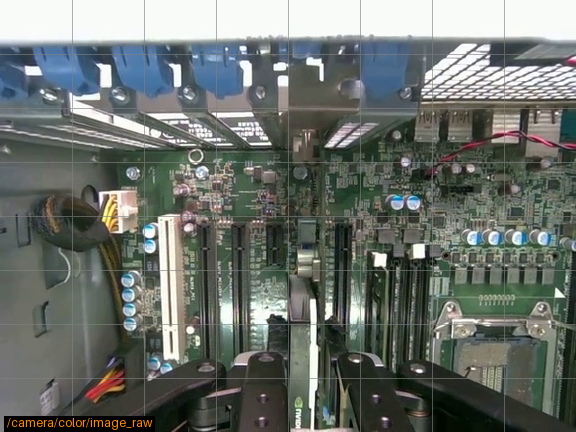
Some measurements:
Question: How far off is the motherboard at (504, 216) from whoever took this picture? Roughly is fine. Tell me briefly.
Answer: It's roughly 210 millimeters from the lens.

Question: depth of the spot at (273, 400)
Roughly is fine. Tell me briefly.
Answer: 83 millimeters from the camera.

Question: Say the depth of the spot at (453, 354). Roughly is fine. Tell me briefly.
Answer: I'd say 218 millimeters.

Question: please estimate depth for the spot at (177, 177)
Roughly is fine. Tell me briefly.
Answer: The depth is 211 millimeters.

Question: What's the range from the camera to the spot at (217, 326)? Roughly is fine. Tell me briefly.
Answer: I'd say 219 millimeters.

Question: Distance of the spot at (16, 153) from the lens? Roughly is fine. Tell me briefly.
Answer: The camera is 145 millimeters from the spot at (16, 153).

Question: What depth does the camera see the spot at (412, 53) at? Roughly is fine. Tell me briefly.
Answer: 91 millimeters from the camera.

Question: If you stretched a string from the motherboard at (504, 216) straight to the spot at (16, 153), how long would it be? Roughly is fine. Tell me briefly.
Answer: Around 252 millimeters, point to point.

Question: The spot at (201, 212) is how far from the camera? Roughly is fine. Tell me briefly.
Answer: About 213 millimeters.

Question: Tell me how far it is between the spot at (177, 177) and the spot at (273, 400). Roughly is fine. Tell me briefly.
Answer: About 158 millimeters apart.

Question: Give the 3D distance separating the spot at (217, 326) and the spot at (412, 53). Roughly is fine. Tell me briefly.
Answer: roughly 184 millimeters

